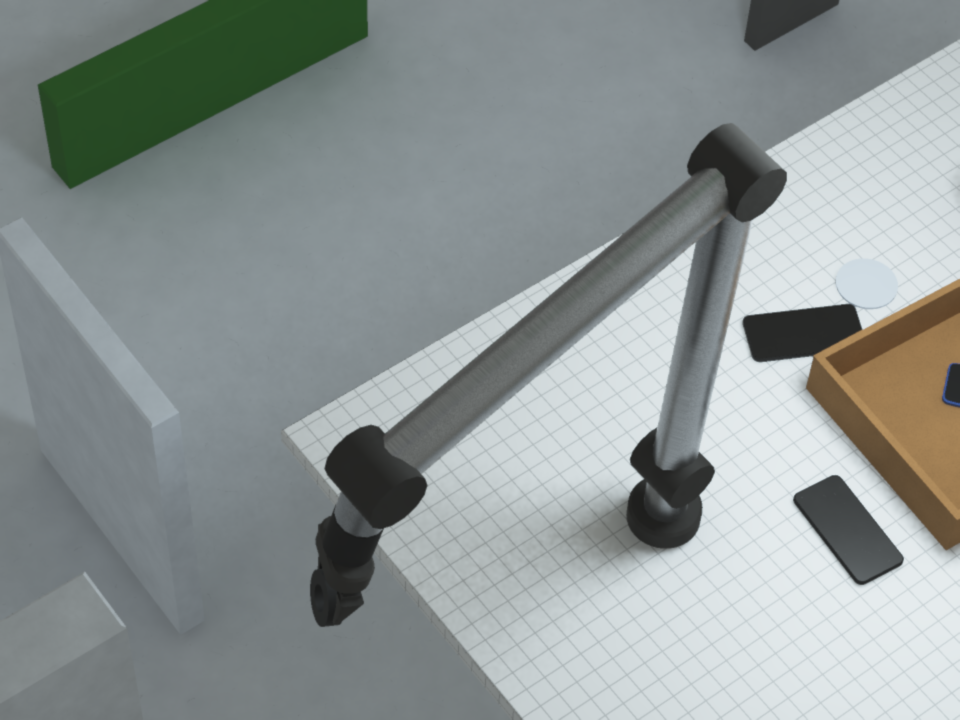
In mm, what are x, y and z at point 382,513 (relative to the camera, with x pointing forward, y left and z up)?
(2471, 99, -156)

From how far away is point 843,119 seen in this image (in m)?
3.557

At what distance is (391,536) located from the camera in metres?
3.115

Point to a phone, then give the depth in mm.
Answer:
(799, 331), 3317 mm

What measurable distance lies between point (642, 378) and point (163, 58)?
1604 mm

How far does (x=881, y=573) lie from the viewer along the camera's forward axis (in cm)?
309.7

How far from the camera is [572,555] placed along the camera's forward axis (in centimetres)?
310.7

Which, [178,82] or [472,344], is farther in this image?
[178,82]

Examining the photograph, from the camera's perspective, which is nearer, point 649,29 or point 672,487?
point 672,487

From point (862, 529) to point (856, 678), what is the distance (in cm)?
21.4

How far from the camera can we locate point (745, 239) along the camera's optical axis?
2.665 m

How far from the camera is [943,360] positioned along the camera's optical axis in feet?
10.835

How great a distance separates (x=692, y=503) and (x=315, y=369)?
1.414m

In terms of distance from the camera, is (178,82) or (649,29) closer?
(178,82)

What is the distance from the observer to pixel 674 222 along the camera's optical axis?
2556mm

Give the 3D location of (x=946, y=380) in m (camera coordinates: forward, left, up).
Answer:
(3.274, -0.629, -0.028)

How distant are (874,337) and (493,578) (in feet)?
2.034

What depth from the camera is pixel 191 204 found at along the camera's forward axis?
15.144 ft
